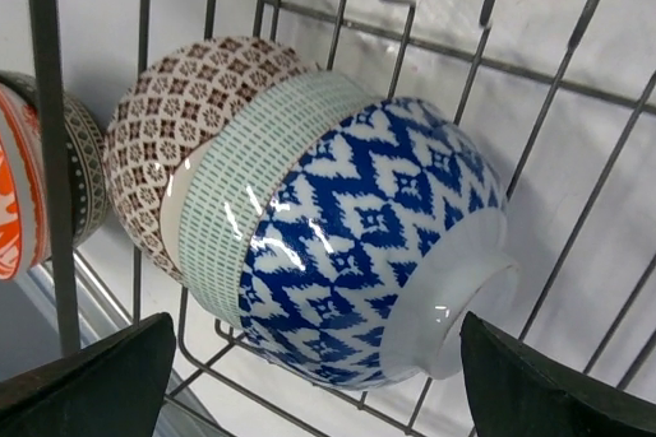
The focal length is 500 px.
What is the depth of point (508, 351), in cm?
11.1
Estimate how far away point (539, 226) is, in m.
0.224
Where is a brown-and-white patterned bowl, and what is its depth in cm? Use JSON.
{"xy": [183, 101], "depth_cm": 17.5}
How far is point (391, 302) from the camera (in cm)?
14.7
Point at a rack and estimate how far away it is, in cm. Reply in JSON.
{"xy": [638, 107], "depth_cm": 18.6}
